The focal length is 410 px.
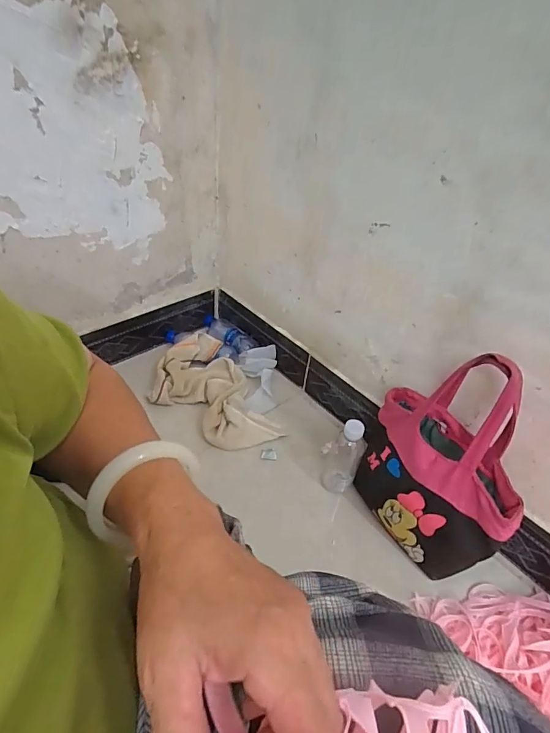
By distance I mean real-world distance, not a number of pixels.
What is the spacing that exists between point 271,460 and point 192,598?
0.64 metres

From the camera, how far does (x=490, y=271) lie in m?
0.55

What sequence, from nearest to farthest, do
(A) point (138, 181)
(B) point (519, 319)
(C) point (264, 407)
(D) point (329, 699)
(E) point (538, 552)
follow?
(D) point (329, 699), (B) point (519, 319), (E) point (538, 552), (A) point (138, 181), (C) point (264, 407)

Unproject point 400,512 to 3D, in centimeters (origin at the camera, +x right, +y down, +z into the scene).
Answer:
(20.6, 24.0, 67.2)

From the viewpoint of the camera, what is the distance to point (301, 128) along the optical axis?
0.69 metres

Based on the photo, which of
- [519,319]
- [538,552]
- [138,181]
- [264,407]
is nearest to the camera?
[519,319]

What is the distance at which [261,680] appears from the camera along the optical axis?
6.45 inches

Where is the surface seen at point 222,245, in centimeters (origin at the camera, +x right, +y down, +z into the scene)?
(-12.3, -28.3, 95.8)

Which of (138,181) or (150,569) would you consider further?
(138,181)

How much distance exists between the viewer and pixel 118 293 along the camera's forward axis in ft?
2.87

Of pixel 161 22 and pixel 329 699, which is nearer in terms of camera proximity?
pixel 329 699

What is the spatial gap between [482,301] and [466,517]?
311 mm

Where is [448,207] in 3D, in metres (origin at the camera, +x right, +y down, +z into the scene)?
(0.250, -0.229, 0.588)

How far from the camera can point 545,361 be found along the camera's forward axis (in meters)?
0.55

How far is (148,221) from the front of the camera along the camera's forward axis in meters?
0.84

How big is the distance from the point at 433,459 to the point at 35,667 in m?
0.54

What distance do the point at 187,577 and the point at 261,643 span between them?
1.69 inches

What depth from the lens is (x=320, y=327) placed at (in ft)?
2.80

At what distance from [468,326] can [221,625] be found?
22.05 inches

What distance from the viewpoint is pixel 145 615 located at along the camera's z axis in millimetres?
183

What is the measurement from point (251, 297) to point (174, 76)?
44.7 cm

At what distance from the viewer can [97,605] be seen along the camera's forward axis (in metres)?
0.24

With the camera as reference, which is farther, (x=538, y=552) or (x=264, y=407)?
(x=264, y=407)
